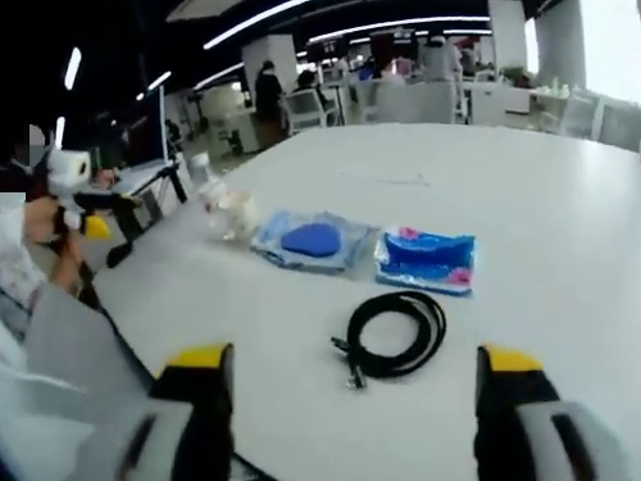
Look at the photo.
Guess how far the spot at pixel (235, 41) is from the lens.
A) 2669 millimetres
B) 1554 millimetres
C) 4585 millimetres
C
Guess how far the spot at pixel (313, 12) is from the lens.
A) 5812 millimetres
B) 3937 millimetres
B
Guess how far the spot at pixel (222, 191) is from the lens.
A) 1611 millimetres
B) 498 millimetres
C) 895 millimetres
B
Guess how far the spot at pixel (477, 326) is from the lens.
A) 149 millimetres
B) 250 millimetres
B
Guess how far the spot at pixel (232, 263) is from the lens.
A) 462 millimetres
B) 757 millimetres
A
Guess how far the spot at pixel (457, 263) is from the lens.
A) 210 millimetres
B) 321 millimetres
B
Depth of the spot at pixel (283, 395) from the viewer?
A) 1584 millimetres
B) 849 millimetres
C) 455 millimetres
D) 244 millimetres
D
